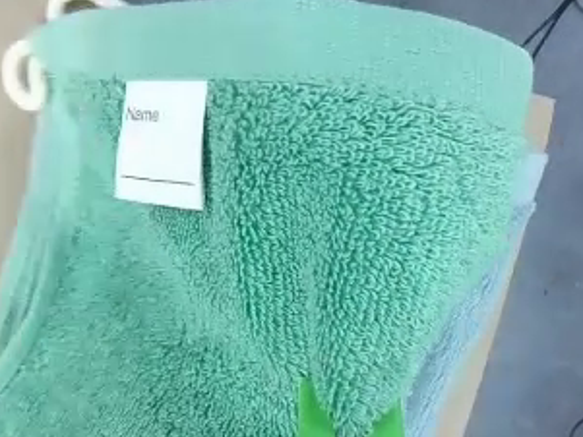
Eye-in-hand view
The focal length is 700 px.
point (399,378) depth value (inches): 5.2
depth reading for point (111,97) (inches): 6.5
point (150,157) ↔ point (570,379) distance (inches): 55.9
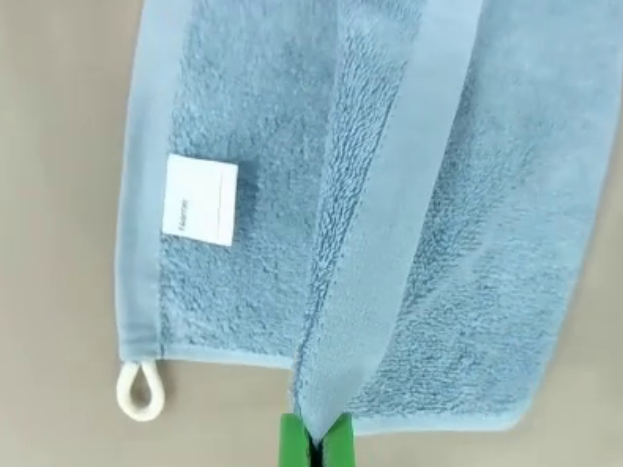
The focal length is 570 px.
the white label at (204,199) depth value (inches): 8.8
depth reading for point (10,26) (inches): 8.3
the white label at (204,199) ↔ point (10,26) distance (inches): 4.5
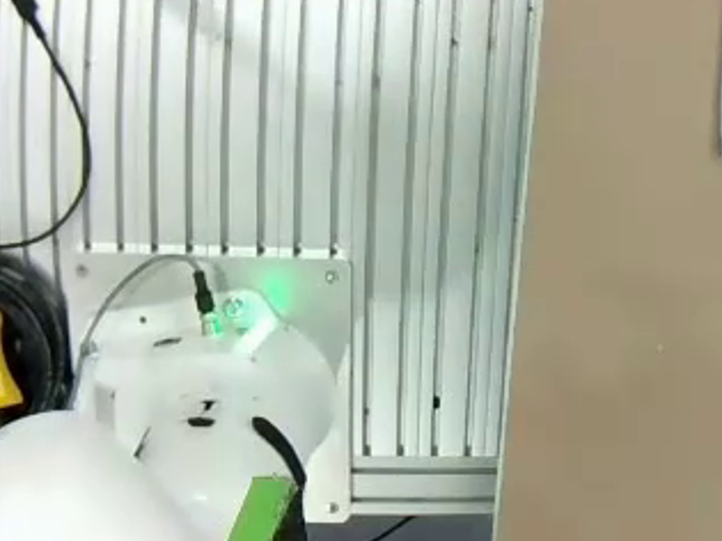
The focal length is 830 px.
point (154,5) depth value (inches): 25.3
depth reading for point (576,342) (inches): 21.8
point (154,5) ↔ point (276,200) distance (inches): 7.5
